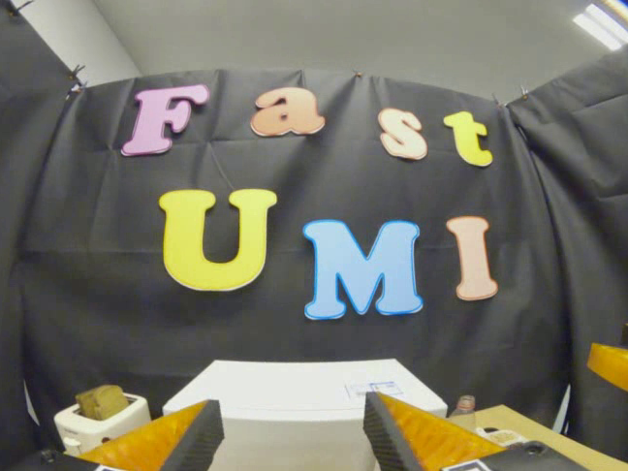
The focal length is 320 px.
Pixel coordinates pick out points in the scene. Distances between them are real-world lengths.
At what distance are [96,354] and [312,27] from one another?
2.76 meters

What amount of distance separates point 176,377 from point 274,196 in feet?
2.22

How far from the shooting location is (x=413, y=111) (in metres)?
1.05

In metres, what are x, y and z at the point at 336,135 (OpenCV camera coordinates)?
(0.081, -0.387, 1.000)

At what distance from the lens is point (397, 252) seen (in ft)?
3.03

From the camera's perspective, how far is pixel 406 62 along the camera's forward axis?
7.468 ft

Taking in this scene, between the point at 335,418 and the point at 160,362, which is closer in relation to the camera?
the point at 335,418

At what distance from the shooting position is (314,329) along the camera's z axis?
849mm

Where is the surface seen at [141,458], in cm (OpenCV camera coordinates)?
(-5.9, 8.7, 6.8)

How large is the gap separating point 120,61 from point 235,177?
2.37 m

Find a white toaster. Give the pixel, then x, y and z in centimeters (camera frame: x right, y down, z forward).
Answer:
(101, 426), at (-38.7, 39.1, 36.0)

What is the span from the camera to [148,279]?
79.2 centimetres

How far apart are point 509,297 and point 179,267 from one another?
3.500 ft

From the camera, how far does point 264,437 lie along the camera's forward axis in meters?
0.34

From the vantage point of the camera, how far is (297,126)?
100.9 centimetres

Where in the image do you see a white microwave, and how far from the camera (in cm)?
[289,449], 33.8 cm

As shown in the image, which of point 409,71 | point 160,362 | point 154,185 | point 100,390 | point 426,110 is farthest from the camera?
point 409,71

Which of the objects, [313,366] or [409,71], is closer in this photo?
[313,366]

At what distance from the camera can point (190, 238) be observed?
0.85m
